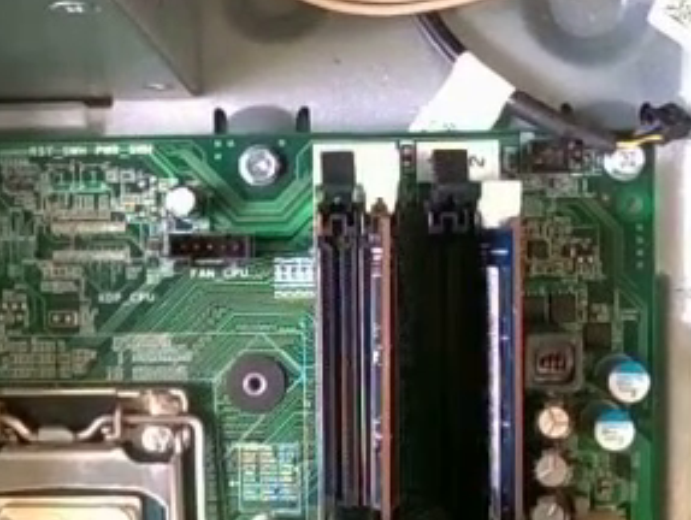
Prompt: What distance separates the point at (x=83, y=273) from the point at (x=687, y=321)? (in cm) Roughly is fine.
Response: ~12 cm

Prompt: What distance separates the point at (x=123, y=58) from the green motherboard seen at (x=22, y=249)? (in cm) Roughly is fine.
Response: ~5 cm

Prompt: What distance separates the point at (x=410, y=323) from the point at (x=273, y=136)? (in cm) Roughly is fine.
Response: ~5 cm

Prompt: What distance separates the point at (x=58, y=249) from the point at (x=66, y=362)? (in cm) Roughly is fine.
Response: ~2 cm

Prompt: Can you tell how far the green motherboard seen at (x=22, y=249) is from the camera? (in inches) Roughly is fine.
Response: Looks like 7 in.

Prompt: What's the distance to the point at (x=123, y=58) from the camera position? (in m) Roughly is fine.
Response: 0.16 m, roughly.

